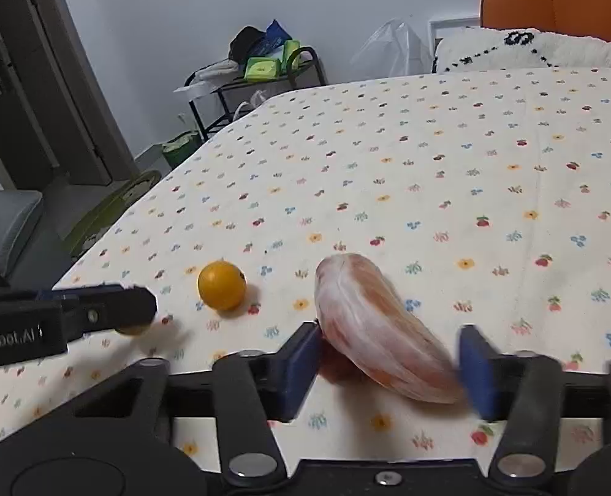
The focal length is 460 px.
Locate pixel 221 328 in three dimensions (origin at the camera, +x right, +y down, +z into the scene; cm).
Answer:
(-4.4, 4.1, 23.0)

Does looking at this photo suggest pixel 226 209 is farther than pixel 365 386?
Yes

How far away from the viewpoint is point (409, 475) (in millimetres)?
57

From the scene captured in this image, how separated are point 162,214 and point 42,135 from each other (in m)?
3.51

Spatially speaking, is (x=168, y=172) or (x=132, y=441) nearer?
(x=132, y=441)

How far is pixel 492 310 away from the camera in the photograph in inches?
7.03

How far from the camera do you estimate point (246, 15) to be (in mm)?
1844

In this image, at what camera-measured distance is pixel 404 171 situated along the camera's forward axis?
289 mm

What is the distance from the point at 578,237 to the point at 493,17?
612mm

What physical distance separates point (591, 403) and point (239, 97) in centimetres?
202.2

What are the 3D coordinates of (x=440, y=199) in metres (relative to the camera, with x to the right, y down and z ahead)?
(0.077, -0.028, 0.252)

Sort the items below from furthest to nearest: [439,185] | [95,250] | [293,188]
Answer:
[95,250]
[293,188]
[439,185]

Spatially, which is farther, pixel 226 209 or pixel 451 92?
pixel 451 92

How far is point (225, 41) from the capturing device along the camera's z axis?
1989 millimetres

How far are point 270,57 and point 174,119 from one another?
3.216 feet

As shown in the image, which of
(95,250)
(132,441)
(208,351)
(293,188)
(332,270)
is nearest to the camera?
(132,441)

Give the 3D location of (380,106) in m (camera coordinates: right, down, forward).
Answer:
(0.065, -0.128, 0.395)

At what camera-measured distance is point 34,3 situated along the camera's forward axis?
2.13 m

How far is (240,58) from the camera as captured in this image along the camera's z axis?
182.1 cm

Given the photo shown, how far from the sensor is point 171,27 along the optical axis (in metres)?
2.08

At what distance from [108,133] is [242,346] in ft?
8.93

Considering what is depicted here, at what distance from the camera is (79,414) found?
7.4 cm

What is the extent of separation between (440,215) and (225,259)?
130mm
